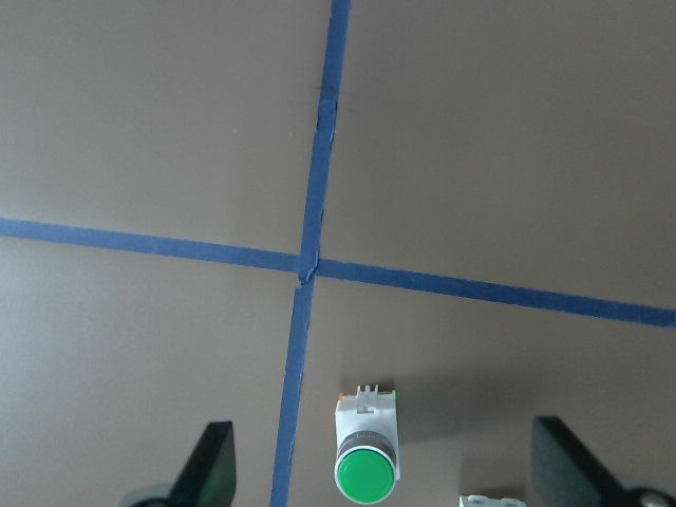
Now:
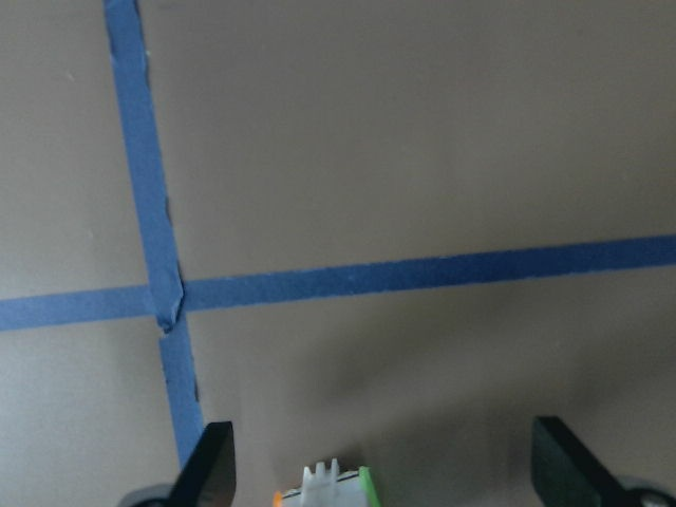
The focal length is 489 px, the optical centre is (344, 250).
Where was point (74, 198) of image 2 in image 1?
[273, 198]
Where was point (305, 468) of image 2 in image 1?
[358, 386]
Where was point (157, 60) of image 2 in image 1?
[339, 137]
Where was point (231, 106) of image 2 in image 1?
[372, 169]
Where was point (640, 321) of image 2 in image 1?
[578, 347]
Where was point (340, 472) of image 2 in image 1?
[378, 392]
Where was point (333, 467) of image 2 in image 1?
[375, 389]
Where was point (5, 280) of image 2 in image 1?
[222, 234]
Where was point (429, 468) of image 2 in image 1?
[431, 405]
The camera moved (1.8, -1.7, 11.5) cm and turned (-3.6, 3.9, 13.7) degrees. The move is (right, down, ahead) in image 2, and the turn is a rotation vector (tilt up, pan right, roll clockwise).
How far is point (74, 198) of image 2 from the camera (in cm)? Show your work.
In image 1: (273, 198)
Lens distortion: small
Without the rotation = (273, 198) rotated by (3.6, -3.9, -13.7) degrees = (224, 189)
Disparity in x = 224 - 74 = 150 px
Pixels from centre = 224 - 344 = -120 px
Depth = (focal length × move right - pixels from centre × move ahead) / disparity = (489 × 1.8 - (-120) × 11.5) / 150 = (880.2 - (-1380)) / 150 = 2260.2 / 150 = 15.1 cm
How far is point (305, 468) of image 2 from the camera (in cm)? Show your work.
In image 1: (358, 386)
Lens distortion: small
Without the rotation = (358, 386) rotated by (3.6, -3.9, -13.7) degrees = (353, 350)
Disparity in y = 350 - 468 = -118 px
Pixels from centre = 350 - 250 = 100 px
Depth = (focal length × move down - pixels from centre × move ahead) / disparity = (489 × (-1.7) - 100 × 11.5) / (-118) = (-831.3 - 1150) / (-118) = -1981.3 / (-118) = 16.8 cm
